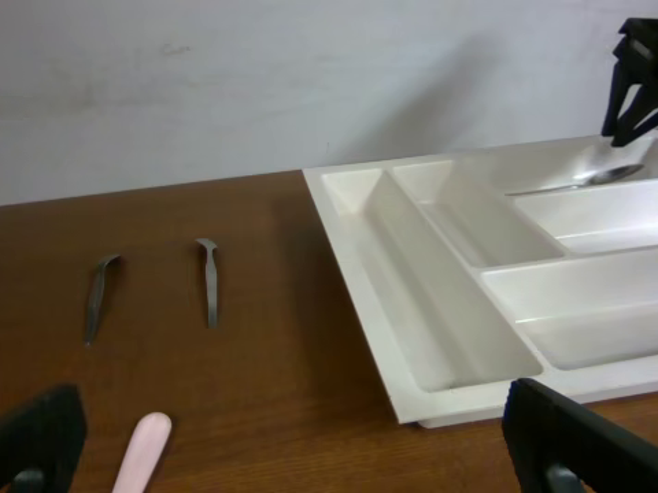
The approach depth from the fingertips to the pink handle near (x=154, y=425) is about 130 millimeters.
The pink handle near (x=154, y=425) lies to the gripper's left.
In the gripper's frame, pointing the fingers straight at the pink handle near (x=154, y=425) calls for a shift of 90 millimeters left and 150 millimeters down.
